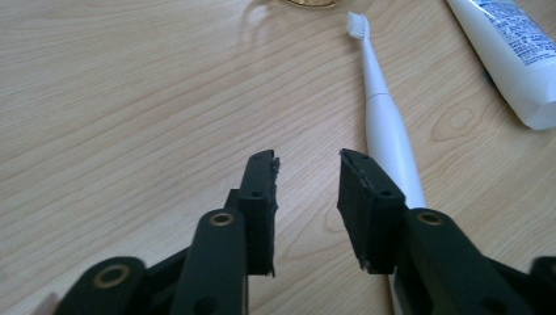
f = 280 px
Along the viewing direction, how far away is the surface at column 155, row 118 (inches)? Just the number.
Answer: 7.0
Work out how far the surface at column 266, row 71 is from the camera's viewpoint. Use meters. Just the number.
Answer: 0.202
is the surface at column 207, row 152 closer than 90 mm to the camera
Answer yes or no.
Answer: no
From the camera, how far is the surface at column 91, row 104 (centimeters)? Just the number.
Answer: 17.7
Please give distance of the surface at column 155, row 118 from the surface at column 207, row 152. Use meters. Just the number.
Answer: 0.041
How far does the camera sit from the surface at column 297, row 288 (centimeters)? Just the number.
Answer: 14.3
